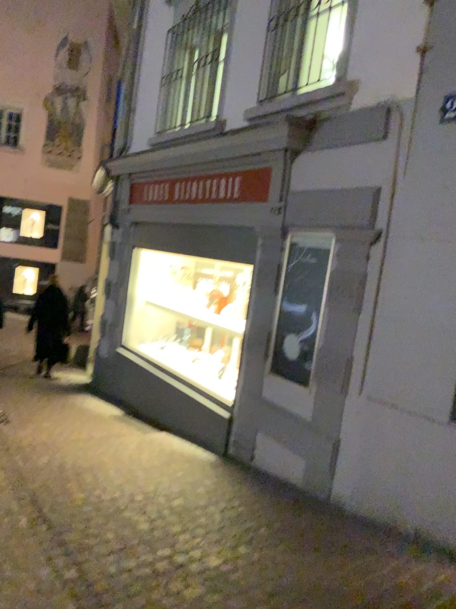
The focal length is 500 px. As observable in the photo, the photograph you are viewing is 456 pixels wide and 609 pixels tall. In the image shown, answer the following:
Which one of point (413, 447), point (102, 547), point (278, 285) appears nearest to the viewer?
point (102, 547)

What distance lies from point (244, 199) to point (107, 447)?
2441 mm

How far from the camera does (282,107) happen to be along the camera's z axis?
387 centimetres

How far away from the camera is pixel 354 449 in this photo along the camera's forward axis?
3148 mm

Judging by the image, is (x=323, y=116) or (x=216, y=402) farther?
(x=216, y=402)

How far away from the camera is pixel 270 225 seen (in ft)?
13.4

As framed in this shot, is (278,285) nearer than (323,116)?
No

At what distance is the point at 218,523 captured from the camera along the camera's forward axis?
2.97 m

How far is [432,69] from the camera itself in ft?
9.65

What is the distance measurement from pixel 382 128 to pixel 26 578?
3.18 metres

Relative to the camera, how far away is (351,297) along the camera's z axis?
3.33m

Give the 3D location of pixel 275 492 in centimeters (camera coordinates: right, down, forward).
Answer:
(33, 132, 343)

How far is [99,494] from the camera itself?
332cm

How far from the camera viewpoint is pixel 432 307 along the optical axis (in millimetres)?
2859

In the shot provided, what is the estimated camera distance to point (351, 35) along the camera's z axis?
137 inches

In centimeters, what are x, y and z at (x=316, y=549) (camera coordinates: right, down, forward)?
(47, 132, 265)

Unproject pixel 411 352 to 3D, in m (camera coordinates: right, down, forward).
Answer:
(1.07, 0.32, 2.94)

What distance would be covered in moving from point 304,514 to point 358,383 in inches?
34.6

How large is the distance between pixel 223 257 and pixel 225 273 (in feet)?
0.63

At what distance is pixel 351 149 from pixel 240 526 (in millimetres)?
2481

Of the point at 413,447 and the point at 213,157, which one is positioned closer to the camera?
the point at 413,447

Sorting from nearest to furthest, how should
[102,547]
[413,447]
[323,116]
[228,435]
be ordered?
[102,547]
[413,447]
[323,116]
[228,435]

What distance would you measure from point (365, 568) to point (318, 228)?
2.13 metres
